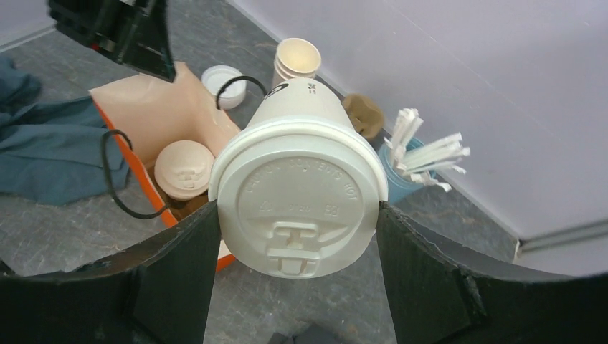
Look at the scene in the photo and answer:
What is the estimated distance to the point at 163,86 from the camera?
0.378m

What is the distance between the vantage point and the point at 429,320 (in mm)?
86

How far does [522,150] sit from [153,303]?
2.476 feet

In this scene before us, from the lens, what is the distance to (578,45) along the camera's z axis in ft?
1.595

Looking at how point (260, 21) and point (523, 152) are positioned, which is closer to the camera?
point (523, 152)

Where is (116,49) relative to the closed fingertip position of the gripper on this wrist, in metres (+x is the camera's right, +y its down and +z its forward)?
(-0.163, -0.126, 0.123)

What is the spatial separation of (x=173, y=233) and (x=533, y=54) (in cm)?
65.2

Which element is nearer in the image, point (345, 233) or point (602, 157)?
point (345, 233)

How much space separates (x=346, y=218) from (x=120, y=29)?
0.867ft

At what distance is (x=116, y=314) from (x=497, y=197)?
862 mm

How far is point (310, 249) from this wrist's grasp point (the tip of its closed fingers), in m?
0.023

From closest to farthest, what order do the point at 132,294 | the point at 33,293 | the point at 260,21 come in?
the point at 33,293 < the point at 132,294 < the point at 260,21

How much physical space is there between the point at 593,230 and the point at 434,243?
797 millimetres

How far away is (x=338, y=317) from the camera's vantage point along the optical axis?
0.562m

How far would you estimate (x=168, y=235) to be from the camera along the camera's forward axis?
3.92 inches

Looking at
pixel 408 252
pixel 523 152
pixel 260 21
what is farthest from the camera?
pixel 260 21

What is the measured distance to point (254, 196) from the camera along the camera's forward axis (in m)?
0.138

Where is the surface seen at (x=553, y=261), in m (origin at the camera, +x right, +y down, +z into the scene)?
(0.563, 0.200, 0.690)

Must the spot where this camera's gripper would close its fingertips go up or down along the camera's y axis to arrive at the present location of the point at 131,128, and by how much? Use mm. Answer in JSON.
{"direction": "up", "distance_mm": 74}

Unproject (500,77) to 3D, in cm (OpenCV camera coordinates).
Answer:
(37.4, -18.0, 58.1)

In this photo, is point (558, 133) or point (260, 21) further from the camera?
point (260, 21)

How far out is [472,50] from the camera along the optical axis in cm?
57.9

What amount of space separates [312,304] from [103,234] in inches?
14.80

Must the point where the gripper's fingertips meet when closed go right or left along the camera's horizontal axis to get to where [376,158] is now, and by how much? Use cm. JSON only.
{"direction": "right", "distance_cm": 3.4}

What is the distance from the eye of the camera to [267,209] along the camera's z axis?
0.142 m

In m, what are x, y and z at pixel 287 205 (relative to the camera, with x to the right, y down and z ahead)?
(-0.007, 0.015, 0.141)

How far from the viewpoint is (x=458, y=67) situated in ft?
2.008
